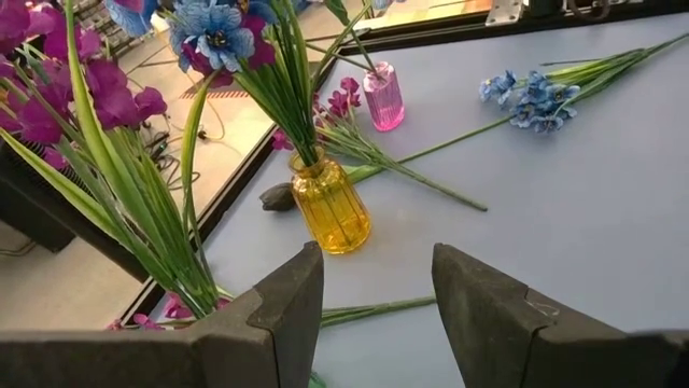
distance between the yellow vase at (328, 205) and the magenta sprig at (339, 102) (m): 0.250
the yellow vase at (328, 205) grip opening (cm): 5.7
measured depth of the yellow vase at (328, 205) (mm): 333
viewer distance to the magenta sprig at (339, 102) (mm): 532
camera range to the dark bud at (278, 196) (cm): 43.7
